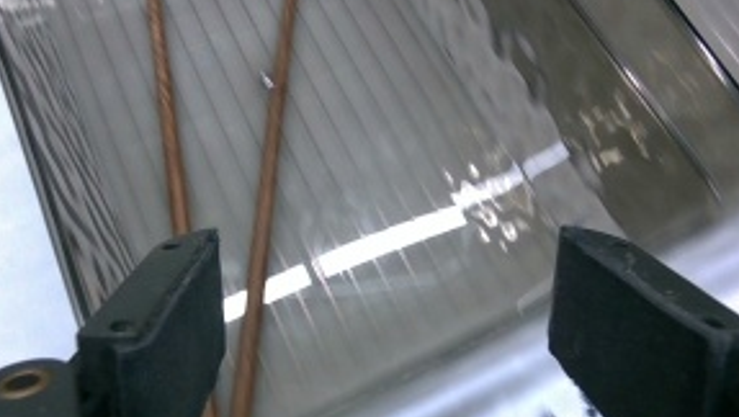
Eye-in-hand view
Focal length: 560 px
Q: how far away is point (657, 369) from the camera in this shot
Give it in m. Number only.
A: 0.076
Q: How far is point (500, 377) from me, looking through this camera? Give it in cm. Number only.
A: 19.8
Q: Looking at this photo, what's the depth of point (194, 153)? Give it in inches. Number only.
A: 8.6
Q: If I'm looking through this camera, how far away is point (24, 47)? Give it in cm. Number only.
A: 17.0
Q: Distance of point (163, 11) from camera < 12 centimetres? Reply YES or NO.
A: NO
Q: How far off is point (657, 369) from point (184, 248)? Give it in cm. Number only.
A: 7.3
